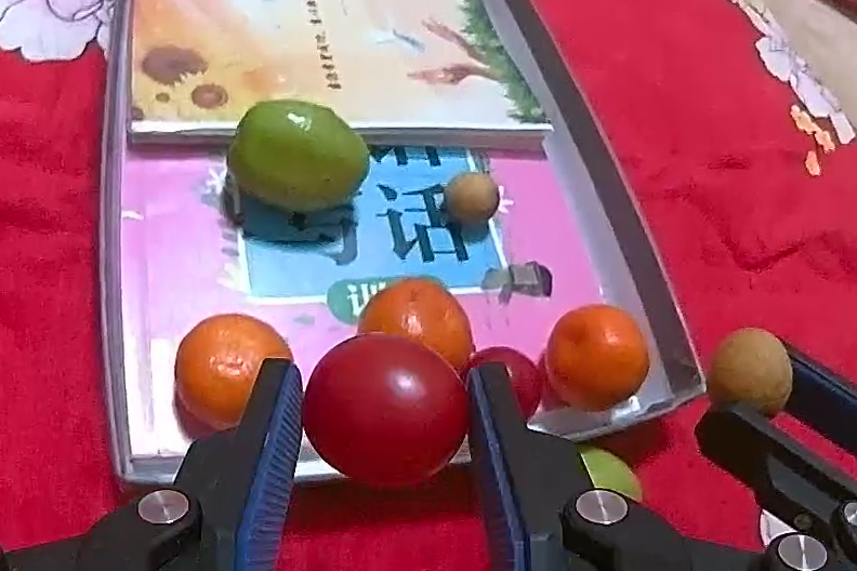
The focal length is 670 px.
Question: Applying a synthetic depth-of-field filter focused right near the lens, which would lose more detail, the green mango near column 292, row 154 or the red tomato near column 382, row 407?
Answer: The green mango

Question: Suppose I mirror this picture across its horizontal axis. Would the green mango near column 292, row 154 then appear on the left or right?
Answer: Left

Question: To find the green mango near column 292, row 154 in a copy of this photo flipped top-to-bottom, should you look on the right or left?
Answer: Left

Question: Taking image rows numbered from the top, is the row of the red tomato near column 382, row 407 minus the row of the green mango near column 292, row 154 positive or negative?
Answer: Positive

